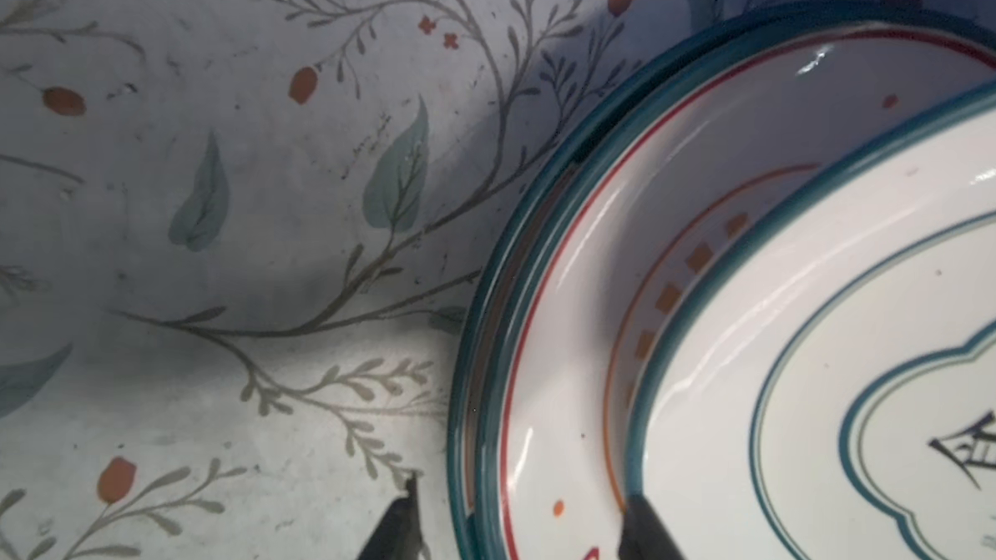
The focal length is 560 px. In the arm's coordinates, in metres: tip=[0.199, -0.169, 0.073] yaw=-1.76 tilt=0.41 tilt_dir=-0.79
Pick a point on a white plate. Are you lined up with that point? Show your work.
White plate: at (973, 428)
Going straight down, the gripper lands at: (472, 424)
Offset right in the image ~ 0.108 m
Offset up in the image ~ 0.000 m
Image right, in the arm's axes = (cos(yaw), sin(yaw)) = (cos(-1.76), sin(-1.76)) = (-0.188, -0.982)
Image up, in the arm's axes = (-sin(yaw), cos(yaw)) = (0.982, -0.188)
Move = offset right * image right + offset up * image up = 0.108 * (-0.188, -0.982) + 0.000 * (0.982, -0.188) = (-0.020, -0.106) m
New position = tip + move = (0.199, -0.169) + (-0.020, -0.106) = (0.179, -0.275) m
Length of the move = sqrt((-0.020)**2 + (-0.106)**2) = 0.108 m
Lined up (within 0.02 m)? 0.108 >= 0.02, so no
